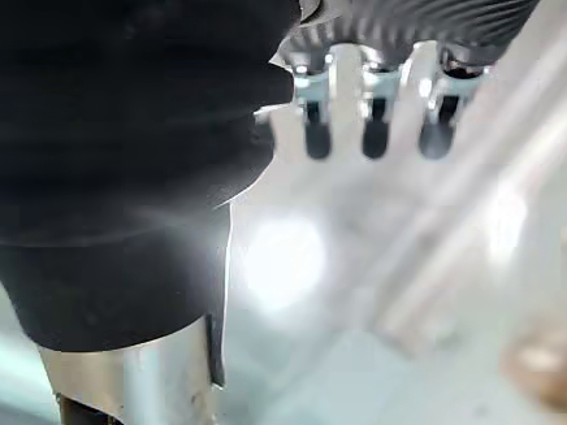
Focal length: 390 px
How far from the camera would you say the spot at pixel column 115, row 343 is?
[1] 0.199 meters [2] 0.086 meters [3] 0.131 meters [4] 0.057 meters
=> [2] 0.086 meters
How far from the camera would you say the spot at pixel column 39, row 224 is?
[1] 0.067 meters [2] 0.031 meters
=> [1] 0.067 meters
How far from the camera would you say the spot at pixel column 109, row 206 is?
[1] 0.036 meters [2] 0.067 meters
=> [2] 0.067 meters
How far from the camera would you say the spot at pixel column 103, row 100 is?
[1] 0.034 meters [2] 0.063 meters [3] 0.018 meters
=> [2] 0.063 meters
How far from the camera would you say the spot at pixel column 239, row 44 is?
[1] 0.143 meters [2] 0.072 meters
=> [2] 0.072 meters
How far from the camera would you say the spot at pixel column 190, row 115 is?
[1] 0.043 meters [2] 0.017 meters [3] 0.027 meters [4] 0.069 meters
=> [4] 0.069 meters
